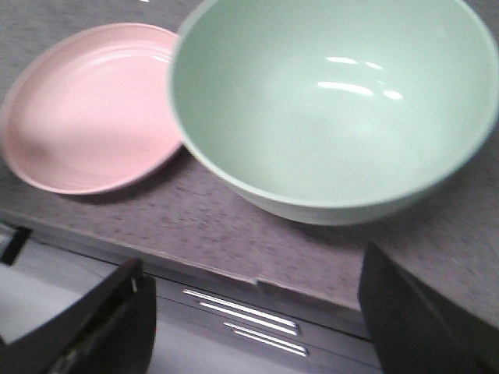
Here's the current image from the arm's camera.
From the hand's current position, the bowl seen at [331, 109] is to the right.
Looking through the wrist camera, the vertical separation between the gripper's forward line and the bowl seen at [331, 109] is 11 mm up.
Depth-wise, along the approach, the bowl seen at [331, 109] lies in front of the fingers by 228 mm.
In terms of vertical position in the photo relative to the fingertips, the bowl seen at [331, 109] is further up.
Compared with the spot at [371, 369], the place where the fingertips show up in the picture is higher.
